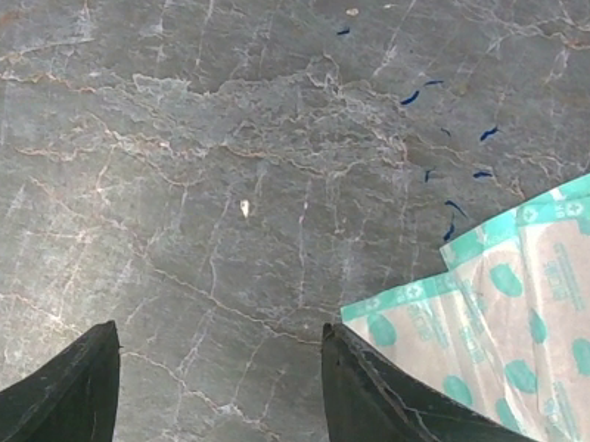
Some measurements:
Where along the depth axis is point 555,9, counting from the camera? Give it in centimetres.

As far as I can tell, point 555,9 is 22.1 centimetres from the camera.

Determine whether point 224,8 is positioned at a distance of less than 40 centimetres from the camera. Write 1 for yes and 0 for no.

1

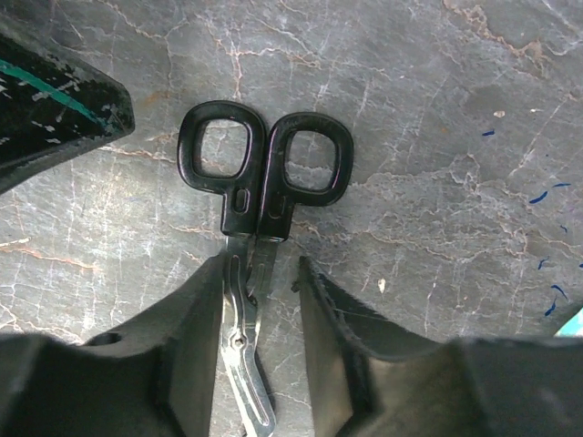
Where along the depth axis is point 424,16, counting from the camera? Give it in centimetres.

As far as I can tell, point 424,16 is 13.5 centimetres from the camera.

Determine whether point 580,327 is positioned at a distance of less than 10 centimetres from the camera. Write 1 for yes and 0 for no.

0

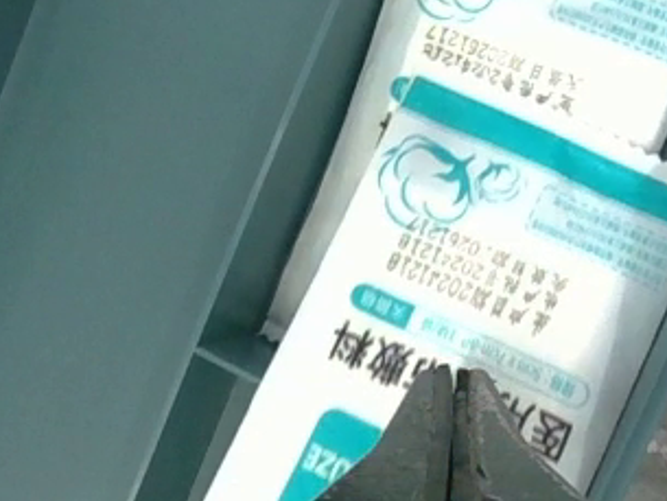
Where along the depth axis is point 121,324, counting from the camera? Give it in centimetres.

As far as I can tell, point 121,324 is 20.8 centimetres from the camera.

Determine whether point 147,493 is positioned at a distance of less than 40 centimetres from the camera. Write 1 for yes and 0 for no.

1

